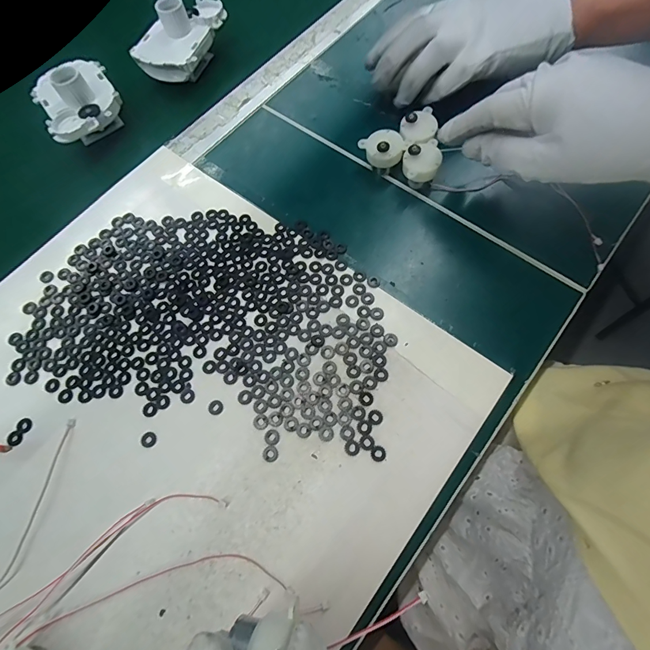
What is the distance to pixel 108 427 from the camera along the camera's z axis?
270mm

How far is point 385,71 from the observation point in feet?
1.077

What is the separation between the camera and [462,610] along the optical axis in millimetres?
313

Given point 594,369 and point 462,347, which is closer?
point 462,347

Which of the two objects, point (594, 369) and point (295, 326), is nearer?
point (295, 326)

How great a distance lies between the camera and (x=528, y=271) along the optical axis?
30.0cm

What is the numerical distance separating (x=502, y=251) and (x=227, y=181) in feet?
0.828

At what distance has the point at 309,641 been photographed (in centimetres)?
15.0

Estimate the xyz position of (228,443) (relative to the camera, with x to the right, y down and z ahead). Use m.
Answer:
(-0.068, 0.084, 0.262)

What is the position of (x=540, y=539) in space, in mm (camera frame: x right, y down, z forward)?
(142, 141, 243)

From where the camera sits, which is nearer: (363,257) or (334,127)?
(363,257)

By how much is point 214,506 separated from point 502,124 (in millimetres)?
323

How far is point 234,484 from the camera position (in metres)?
0.252

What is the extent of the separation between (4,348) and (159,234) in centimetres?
15.1

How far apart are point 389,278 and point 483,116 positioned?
13.0 cm

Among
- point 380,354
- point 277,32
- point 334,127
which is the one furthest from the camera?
point 277,32

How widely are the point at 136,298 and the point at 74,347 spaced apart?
0.198ft

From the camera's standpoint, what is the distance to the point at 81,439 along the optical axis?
0.879 ft

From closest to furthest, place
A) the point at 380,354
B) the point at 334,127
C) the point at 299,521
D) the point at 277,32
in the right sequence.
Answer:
the point at 299,521, the point at 380,354, the point at 334,127, the point at 277,32

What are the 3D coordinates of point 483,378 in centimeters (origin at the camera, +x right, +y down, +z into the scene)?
(11.5, 3.9, 26.9)

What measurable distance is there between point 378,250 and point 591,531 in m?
0.229

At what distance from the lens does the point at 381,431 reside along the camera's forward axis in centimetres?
25.9

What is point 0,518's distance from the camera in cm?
25.0
